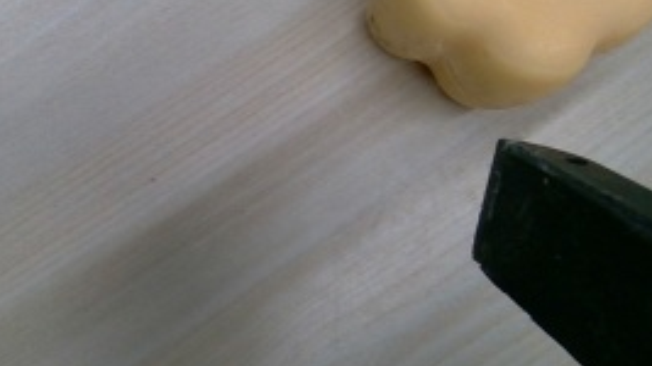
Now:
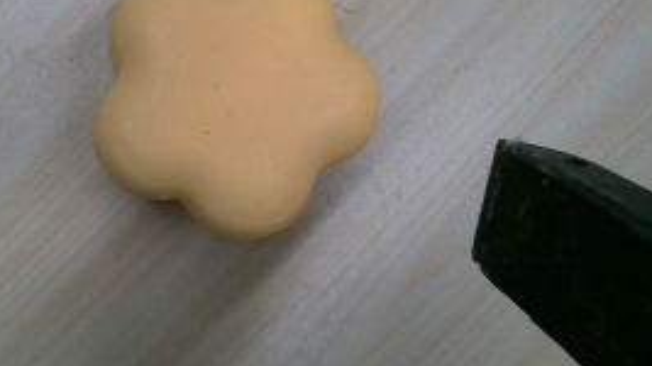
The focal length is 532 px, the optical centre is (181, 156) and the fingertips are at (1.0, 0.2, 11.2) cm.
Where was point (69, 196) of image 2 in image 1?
[318, 53]
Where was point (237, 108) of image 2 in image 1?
out of view
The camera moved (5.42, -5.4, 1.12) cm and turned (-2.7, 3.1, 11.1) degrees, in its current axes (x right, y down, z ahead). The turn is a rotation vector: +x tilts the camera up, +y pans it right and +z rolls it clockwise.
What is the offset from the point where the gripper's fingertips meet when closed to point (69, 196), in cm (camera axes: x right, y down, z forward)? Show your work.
Match in image 1: (318, 53)
Lens distortion: small
With the camera's turn undone = (318, 53) rotated by (2.7, -3.1, -11.1) degrees = (265, 6)
Shift in x = 265 - 69 = 196 px
Pixels from centre = 265 - 181 = 84 px
Depth = (focal length · move right - pixels from centre · move ahead) / shift = (532 · 5.42 - 84 · 1.12) / 196 = (2883.44 - 94.08) / 196 = 2789.36 / 196 = 14.2 cm
Right of the camera = (x - centre x) · depth / focal length = (69 - 181) · 14.2 / 532 = -3.0 cm
Down from the camera = (y - centre y) · depth / focal length = (196 - 156) · 14.2 / 532 = 1.1 cm
Offset = (right, down, depth) - fingertips = (-3.0, 1.1, 14.2) - (1.0, 0.2, 11.2) = (-4.0, 0.9, 3.0) cm
Between the fingers? no
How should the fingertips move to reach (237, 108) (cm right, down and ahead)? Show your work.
Match in image 1: out of view, so can't triangulate
Depth by eye ≈ 11.1 cm
Right of the camera = (x - centre x) · depth / focal length = (237 - 181) · 11.1 / 532 = 1.2 cm
Down from the camera = (y - centre y) · depth / focal length = (108 - 156) · 11.1 / 532 = -1.0 cm
Offset = (right, down, depth) - fingertips = (1.2, -1.0, 11.1) - (1.0, 0.2, 11.2) = (0.2, -1.2, -0.1) cm
Between the fingers? maybe
